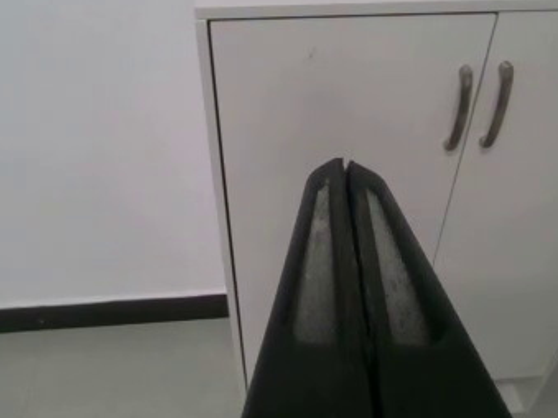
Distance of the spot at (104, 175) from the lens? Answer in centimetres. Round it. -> 93 cm.
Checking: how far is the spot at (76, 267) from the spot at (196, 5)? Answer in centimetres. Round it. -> 77 cm.
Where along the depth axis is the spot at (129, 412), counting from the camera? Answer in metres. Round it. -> 1.06 m.
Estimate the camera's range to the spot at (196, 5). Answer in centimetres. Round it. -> 44 cm.
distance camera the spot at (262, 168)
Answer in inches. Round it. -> 22 in.
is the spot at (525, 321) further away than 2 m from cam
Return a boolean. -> False
